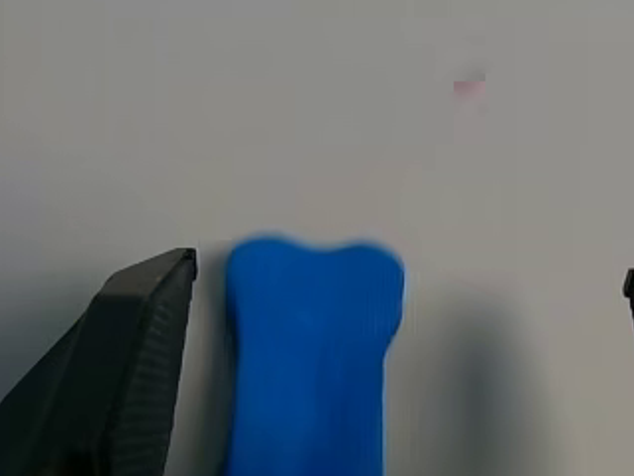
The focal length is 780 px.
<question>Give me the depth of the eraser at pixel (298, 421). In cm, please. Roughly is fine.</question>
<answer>14cm</answer>
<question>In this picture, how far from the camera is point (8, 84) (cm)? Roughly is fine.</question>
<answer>17cm</answer>
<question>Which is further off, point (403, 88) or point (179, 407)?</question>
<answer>Point (403, 88)</answer>
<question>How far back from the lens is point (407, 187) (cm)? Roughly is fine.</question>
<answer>17cm</answer>
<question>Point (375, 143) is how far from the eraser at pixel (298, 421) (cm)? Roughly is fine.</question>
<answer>7cm</answer>
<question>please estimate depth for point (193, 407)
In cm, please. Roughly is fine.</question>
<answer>16cm</answer>
